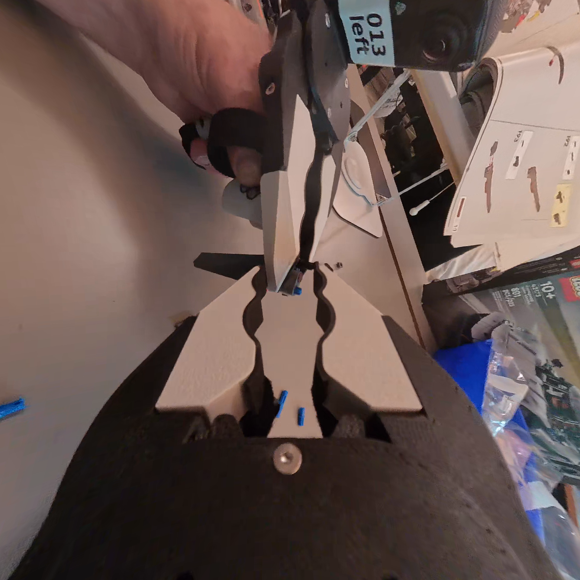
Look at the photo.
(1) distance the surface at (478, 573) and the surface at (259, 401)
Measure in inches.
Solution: 7.3 inches.
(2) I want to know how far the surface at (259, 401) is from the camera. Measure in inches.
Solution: 8.2 inches.
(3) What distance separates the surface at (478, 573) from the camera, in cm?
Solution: 3.7 centimeters.
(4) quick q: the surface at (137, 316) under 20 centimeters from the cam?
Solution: Yes.
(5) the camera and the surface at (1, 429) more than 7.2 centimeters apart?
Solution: Yes.
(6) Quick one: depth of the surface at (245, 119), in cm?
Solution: 12.9 centimeters.
